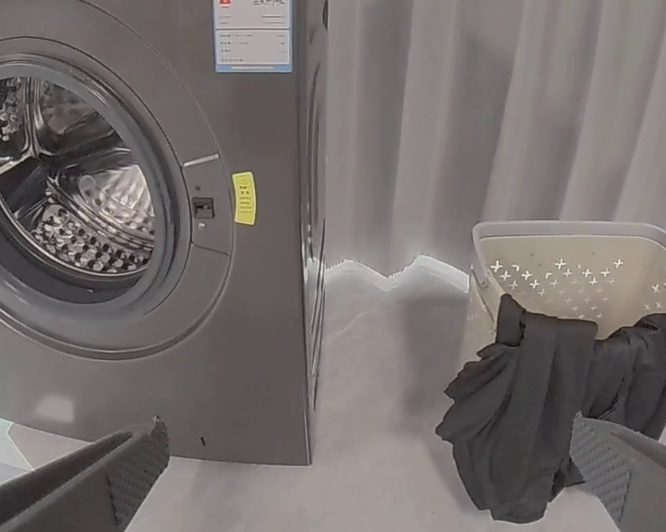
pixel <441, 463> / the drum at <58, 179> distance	876 mm
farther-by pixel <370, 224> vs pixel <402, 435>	337 mm
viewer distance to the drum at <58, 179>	758 mm
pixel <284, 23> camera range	334 mm
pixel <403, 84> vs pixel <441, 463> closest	pixel <441, 463>
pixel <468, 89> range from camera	928 mm
